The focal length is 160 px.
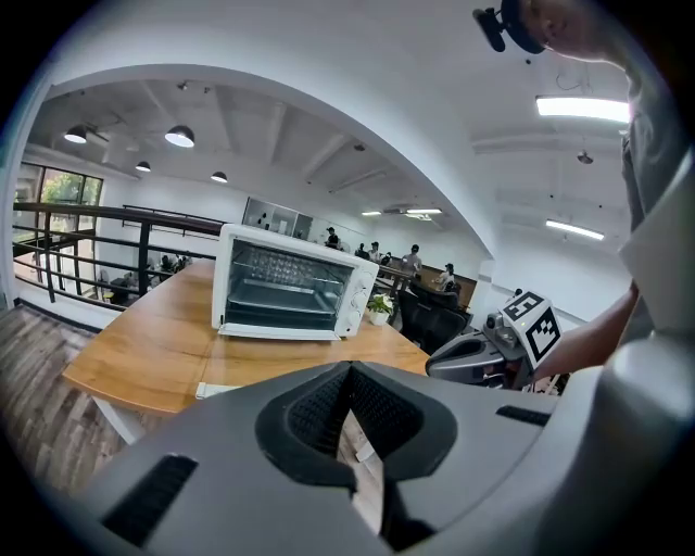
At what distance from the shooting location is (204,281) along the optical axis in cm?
58.9

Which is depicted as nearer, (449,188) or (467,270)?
(449,188)

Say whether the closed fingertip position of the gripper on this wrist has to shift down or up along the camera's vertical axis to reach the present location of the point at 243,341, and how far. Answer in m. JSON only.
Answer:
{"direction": "down", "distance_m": 0.105}

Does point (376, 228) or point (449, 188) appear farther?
point (376, 228)

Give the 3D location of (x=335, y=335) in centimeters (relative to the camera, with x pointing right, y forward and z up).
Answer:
(-3.5, 50.0, -17.5)

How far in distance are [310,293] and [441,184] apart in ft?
7.571

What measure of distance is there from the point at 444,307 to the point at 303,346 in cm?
87.6

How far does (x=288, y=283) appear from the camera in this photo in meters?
0.636

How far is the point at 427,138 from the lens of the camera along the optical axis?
1.569 metres

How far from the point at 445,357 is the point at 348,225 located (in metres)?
5.707

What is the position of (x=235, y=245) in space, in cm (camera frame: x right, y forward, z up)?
(-25.3, 32.8, 7.7)

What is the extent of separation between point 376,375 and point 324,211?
5.978 metres

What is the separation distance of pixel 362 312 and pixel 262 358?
32.0 centimetres

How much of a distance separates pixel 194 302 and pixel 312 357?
43.1 cm

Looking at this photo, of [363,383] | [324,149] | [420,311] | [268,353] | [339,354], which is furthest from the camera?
[324,149]

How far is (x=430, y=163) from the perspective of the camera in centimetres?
168.0

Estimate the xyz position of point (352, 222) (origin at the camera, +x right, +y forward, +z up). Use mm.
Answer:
(220, 5574, 2031)

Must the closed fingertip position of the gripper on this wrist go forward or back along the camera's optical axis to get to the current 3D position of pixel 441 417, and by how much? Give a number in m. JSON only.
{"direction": "back", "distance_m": 0.067}

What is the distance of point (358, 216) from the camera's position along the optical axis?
5574 millimetres

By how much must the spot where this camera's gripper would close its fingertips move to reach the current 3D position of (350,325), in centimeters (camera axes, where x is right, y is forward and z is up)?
(0.5, 40.7, -9.4)

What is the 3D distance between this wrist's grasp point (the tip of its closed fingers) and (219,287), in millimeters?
365

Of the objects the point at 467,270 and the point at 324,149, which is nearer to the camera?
the point at 324,149

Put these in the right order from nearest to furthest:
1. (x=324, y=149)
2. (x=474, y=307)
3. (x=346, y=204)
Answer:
1. (x=324, y=149)
2. (x=474, y=307)
3. (x=346, y=204)

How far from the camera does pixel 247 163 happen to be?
414.2cm

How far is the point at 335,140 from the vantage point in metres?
2.991

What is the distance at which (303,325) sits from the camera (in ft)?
1.589

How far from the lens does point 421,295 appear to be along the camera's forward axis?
984 millimetres
